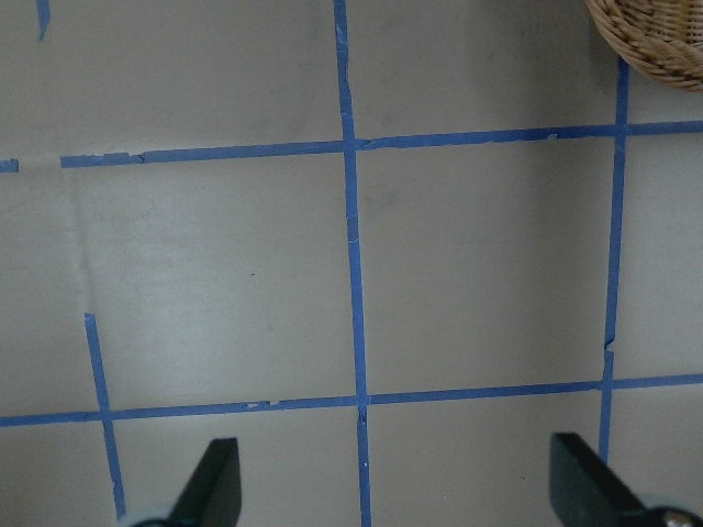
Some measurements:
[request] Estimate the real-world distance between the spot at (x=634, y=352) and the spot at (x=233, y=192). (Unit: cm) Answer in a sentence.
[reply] The distance of the spot at (x=634, y=352) from the spot at (x=233, y=192) is about 40.0 cm.
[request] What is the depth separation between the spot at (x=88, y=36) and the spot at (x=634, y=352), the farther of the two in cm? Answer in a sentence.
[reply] The additional distance from the camera to the spot at (x=634, y=352), beyond the spot at (x=88, y=36), is 6.6 cm.
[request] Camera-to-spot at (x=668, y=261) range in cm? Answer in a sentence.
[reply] The spot at (x=668, y=261) lies at roughly 46.4 cm from the camera.
